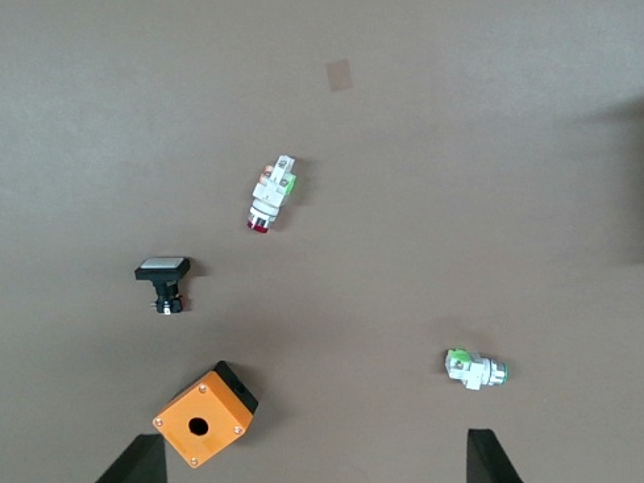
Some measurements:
Quick check: how far is pixel (281, 320) from pixel (528, 359), in centimetres?

28.2

In this picture, how far from the camera is pixel (235, 287), in centimetres?

58.2

camera to pixel (528, 359) distance pls
Use centimetres.

55.6

So how far away from us is pixel (125, 221) in this picture, in centimetres?

58.3

